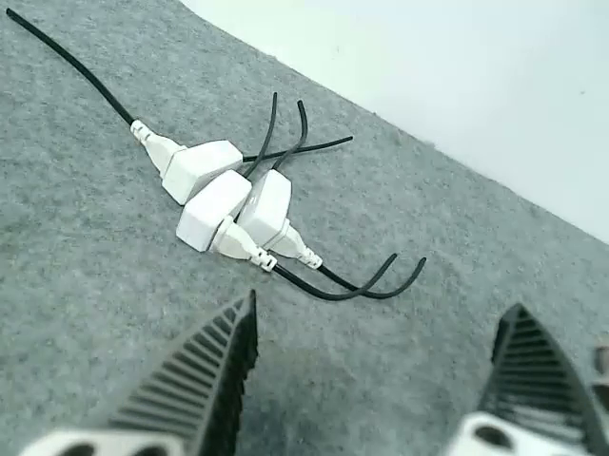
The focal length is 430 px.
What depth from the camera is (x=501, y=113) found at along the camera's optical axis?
407 mm

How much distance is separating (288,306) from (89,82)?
0.16 m

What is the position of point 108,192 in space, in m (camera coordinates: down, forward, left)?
(-0.017, 0.201, 0.087)

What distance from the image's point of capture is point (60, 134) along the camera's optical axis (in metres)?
0.20

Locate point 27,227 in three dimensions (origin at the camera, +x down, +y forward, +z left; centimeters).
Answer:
(0.0, 17.7, 10.9)

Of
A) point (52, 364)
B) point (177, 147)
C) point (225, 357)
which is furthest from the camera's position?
point (177, 147)

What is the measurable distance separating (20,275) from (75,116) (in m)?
0.09

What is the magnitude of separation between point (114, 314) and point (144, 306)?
1.2cm

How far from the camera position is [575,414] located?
0.08 meters

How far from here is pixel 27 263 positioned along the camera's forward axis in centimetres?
17.0

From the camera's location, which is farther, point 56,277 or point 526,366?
point 56,277

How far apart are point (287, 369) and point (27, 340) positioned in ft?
0.35

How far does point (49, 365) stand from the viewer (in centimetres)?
15.7

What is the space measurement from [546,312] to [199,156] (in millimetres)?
278

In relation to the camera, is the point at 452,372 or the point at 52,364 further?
the point at 452,372

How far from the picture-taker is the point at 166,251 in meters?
0.20

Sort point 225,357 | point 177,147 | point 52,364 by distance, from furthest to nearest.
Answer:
point 177,147
point 52,364
point 225,357

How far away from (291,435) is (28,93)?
0.664ft

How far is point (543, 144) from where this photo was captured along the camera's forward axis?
41.9 centimetres

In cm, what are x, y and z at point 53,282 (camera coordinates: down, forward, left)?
(2.1, 17.1, 9.5)

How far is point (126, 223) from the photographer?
0.20 m

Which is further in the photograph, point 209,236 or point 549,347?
point 209,236

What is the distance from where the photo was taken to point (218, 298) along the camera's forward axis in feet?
0.65
